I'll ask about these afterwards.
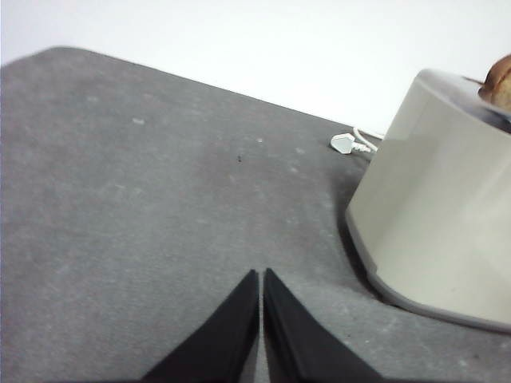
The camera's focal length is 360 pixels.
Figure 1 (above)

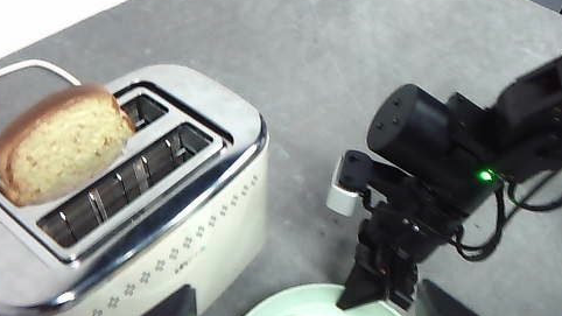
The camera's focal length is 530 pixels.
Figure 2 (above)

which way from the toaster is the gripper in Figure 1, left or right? left
